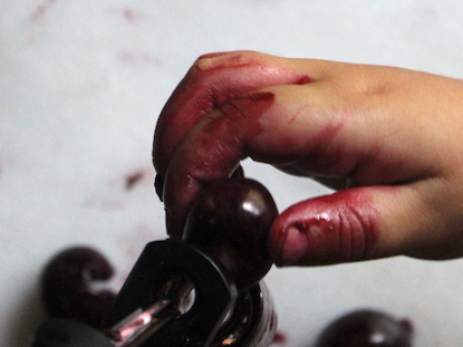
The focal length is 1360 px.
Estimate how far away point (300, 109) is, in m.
0.33
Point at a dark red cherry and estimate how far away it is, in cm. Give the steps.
Pixel: (233, 227)
Endpoints: (221, 179), (250, 285)
Size in pixels = sqrt((250 - 221)**2 + (285 - 179)**2) = 110 px
Real size ~ 2.5 cm
Distance = focal length * real size / size in pixels = 1360 * 2.5 / 110 = 30.9 cm
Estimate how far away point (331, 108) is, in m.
0.34
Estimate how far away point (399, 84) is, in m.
0.35
